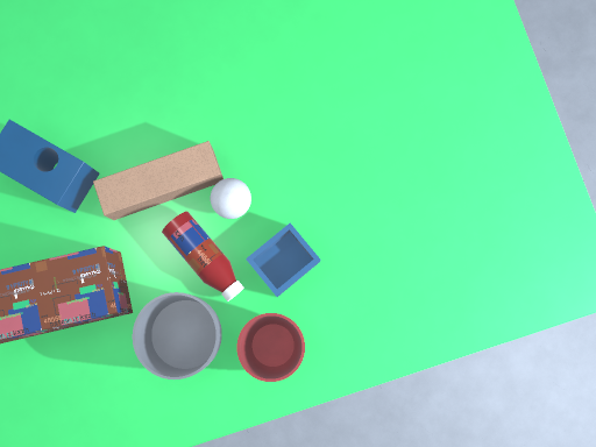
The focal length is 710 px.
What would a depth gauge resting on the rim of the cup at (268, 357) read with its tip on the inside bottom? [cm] 6.9
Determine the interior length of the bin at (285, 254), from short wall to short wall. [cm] 6.6
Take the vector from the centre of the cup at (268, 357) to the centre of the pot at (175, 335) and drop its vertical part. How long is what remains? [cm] 12.5
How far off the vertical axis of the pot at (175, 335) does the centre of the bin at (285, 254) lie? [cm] 17.3
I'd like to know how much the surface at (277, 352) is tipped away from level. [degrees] 0
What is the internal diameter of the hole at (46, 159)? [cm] 3.4
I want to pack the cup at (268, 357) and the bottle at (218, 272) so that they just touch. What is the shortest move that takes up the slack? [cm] 4.4
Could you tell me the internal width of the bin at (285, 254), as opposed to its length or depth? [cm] 5.3
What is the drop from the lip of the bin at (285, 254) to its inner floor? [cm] 2.9
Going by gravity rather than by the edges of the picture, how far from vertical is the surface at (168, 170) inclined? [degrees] 90
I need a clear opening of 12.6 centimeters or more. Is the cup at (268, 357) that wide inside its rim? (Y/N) N
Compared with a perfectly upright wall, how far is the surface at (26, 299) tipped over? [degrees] 90
